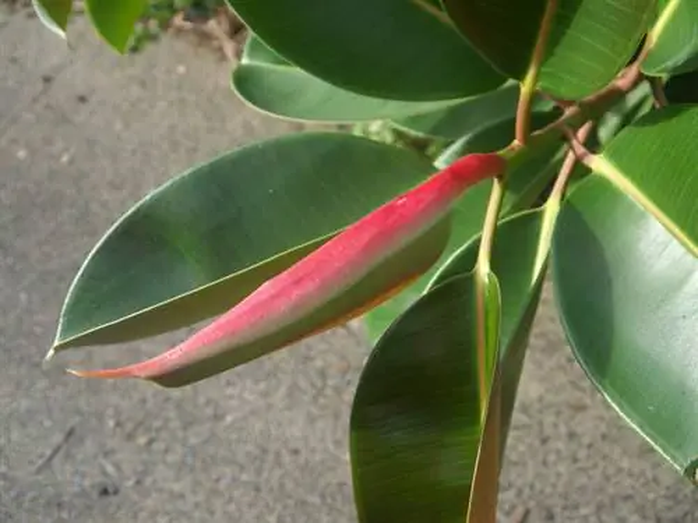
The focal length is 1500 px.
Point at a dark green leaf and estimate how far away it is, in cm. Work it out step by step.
Pixel: (226, 233)
Endpoints: (59, 328), (402, 149)
Size in pixels = √((402 - 59)² + (328 - 149)²) = 387 px
Physical size ≈ 14.0 cm
Distance = focal length · physical size / size in pixels = 1500 · 14.0 / 387 = 54.3 cm
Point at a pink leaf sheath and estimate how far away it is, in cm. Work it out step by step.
Pixel: (321, 275)
Endpoints: (83, 375), (501, 162)
Size in pixels = √((501 - 83)² + (375 - 162)²) = 469 px
Physical size ≈ 13.4 cm
Distance = focal length · physical size / size in pixels = 1500 · 13.4 / 469 = 42.9 cm
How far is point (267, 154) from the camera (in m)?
0.558
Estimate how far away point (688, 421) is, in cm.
47.1
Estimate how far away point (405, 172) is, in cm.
56.6
